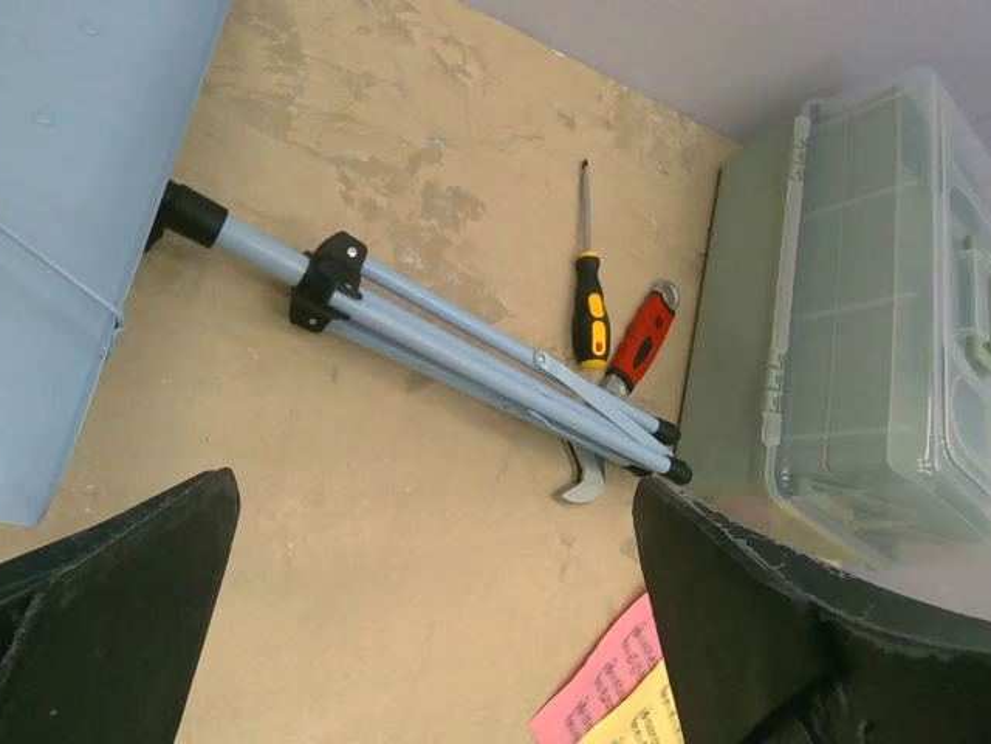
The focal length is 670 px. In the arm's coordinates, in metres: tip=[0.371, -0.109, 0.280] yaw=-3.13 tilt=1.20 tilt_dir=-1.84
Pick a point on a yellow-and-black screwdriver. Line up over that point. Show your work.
Yellow-and-black screwdriver: pixel (587, 298)
Going straight down, the gripper lands at: (165, 526)
Gap right in the image ≈ 0.302 m
Gap up in the image ≈ 0.194 m
Image right, in the arm's axes = (cos(yaw), sin(yaw)) = (cos(-3.13), sin(-3.13)) = (-1.000, -0.012)
Image up, in the arm's axes = (-sin(yaw), cos(yaw)) = (0.012, -1.000)
Move = gap right * image right + gap up * image up = 0.302 * (-1.000, -0.012) + 0.194 * (0.012, -1.000) = (-0.300, -0.198) m
Goal = tip + move = (0.371, -0.109) + (-0.300, -0.198) = (0.071, -0.307) m
Length of the move = sqrt((-0.300)^2 + (-0.198)^2) = 0.359 m
Already lined up (within 0.02 m)? 0.359 >= 0.02, so no
